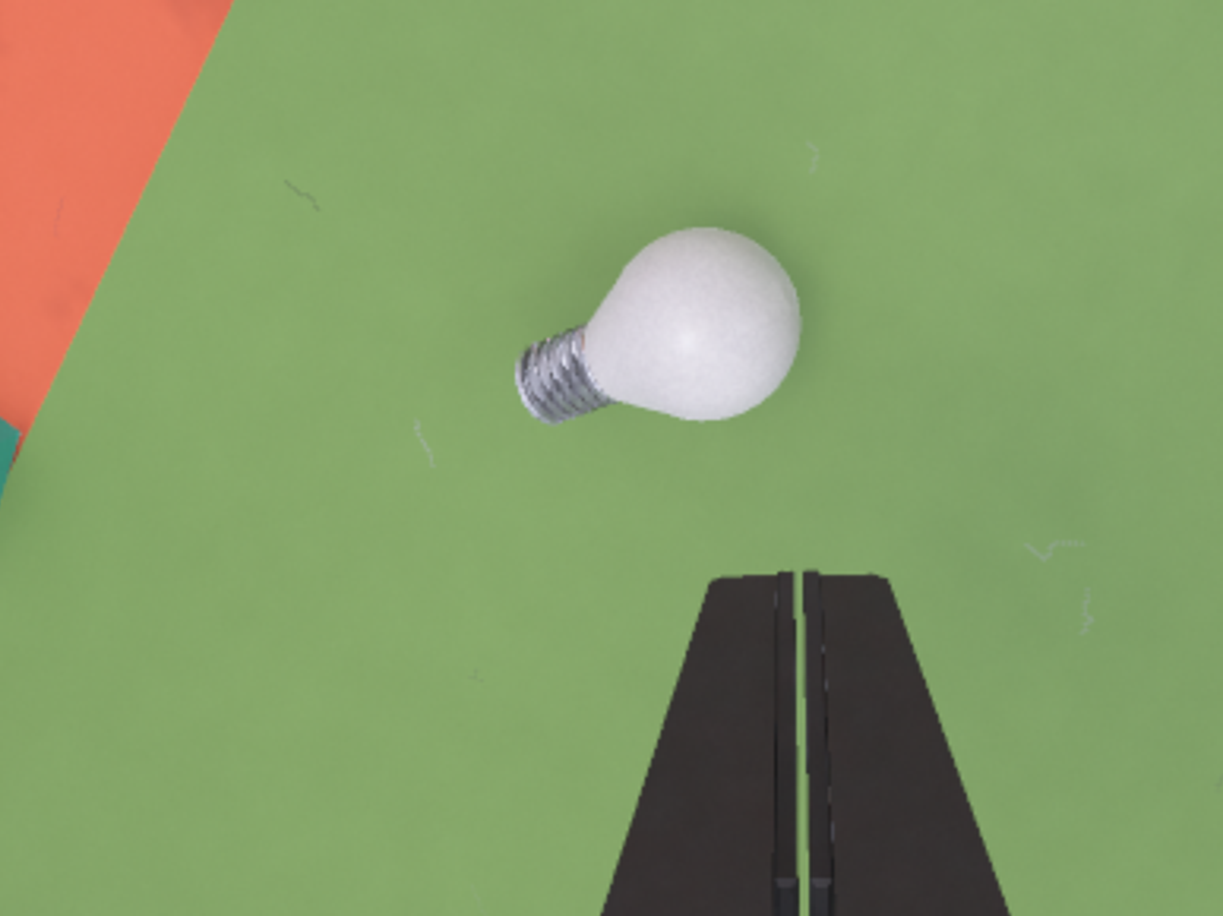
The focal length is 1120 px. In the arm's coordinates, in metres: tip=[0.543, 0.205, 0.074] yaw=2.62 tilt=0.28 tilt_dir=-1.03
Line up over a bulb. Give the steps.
Bulb: at (674, 336)
Where the gripper would land: (922, 306)
Error right in the image ≈ -0.030 m
Error up in the image ≈ 0.004 m
Image right, in the arm's axes = (cos(yaw), sin(yaw)) = (cos(2.62), sin(2.62)) = (-0.867, 0.498)
Image up, in the arm's axes = (-sin(yaw), cos(yaw)) = (-0.498, -0.867)
Move = error right × image right + error up × image up = -0.030 × (-0.867, 0.498) + 0.004 × (-0.498, -0.867) = (0.024, -0.018) m
New position = tip + move = (0.543, 0.205) + (0.024, -0.018) = (0.567, 0.187) m
Length of the move = √(0.024² + (-0.018)²) = 0.030 m
Lined up before the move (within 0.02 m)? 0.030 ≥ 0.02, so no
